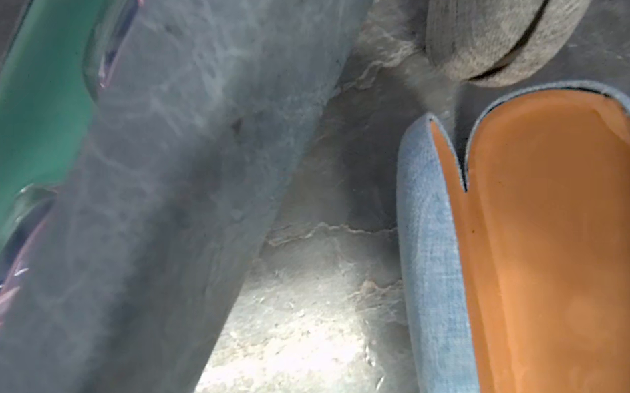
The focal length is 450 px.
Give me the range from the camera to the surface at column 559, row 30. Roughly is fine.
The depth is 10 centimeters.

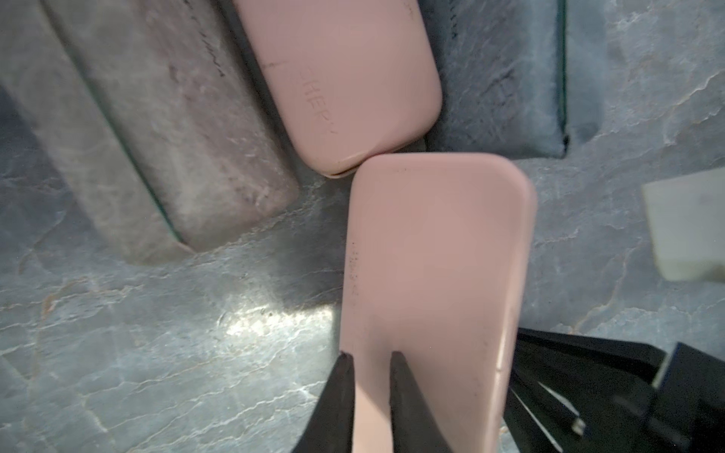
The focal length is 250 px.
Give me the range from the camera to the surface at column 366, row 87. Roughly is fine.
The depth is 10 centimeters.

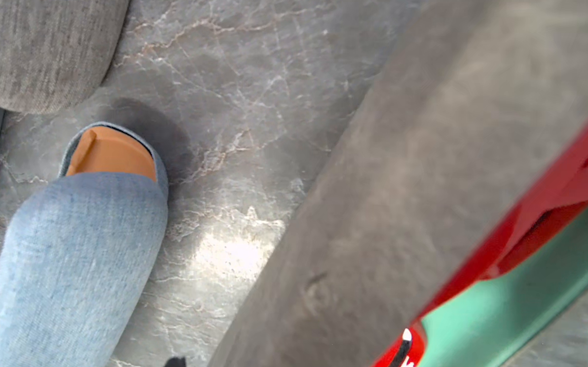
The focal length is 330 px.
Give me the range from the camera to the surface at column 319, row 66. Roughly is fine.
The depth is 13 centimeters.

